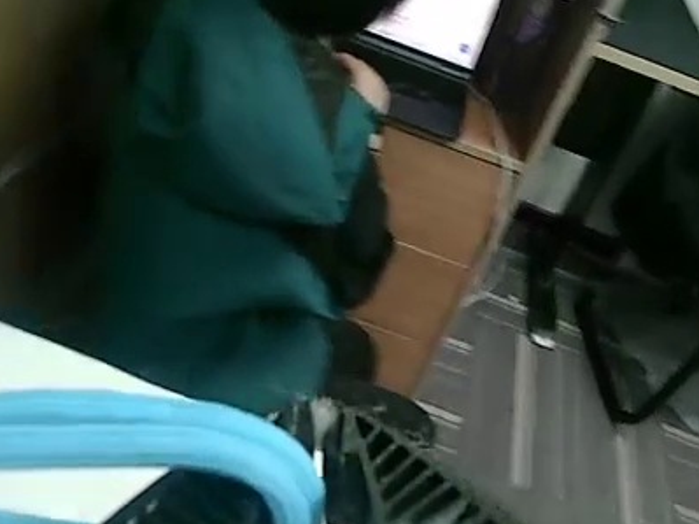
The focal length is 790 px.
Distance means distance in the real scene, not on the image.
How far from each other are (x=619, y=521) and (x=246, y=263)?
1.093 meters

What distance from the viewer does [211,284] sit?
3.055 ft

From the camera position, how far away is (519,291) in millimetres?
2151

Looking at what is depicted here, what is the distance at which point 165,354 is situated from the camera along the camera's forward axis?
0.973 metres

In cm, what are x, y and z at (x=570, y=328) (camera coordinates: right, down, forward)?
(58.4, 17.6, 206.4)

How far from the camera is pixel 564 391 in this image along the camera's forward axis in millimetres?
1868

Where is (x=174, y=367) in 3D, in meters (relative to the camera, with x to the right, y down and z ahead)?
(-0.214, 0.129, 0.967)

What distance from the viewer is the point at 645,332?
209.4 centimetres

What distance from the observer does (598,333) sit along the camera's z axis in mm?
2037

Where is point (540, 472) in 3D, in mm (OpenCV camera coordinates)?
(405, 446, 1643)

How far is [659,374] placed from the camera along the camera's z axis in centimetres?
196.1

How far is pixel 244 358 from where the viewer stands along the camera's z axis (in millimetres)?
951

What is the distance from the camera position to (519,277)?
2.206 m
